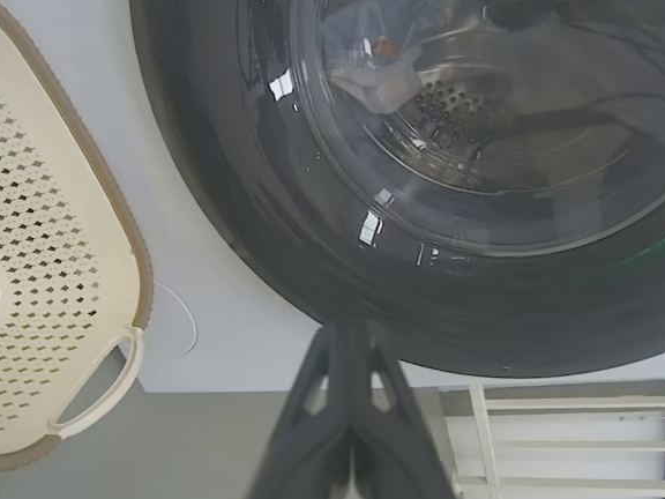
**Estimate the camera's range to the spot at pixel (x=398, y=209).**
42.4 cm

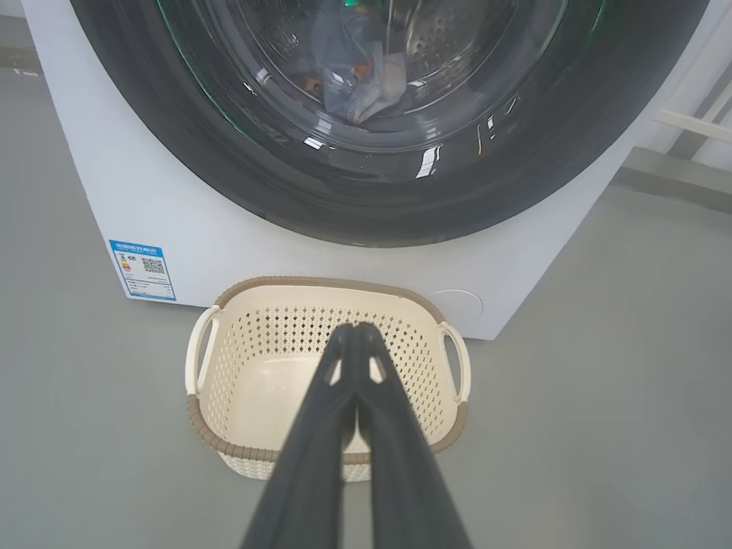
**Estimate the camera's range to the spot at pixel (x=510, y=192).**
34.9 cm

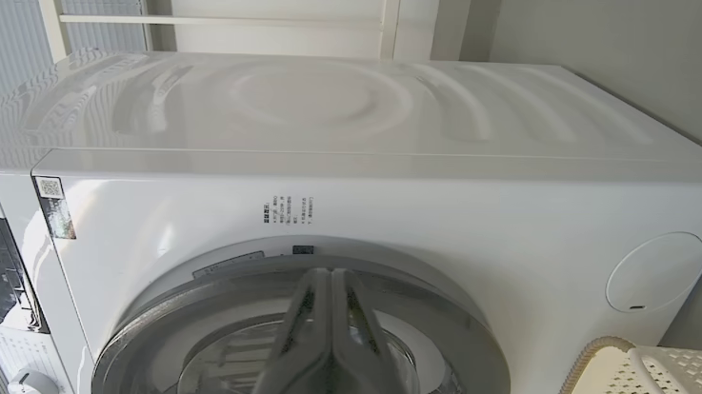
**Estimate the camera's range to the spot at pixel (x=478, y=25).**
99.1 cm

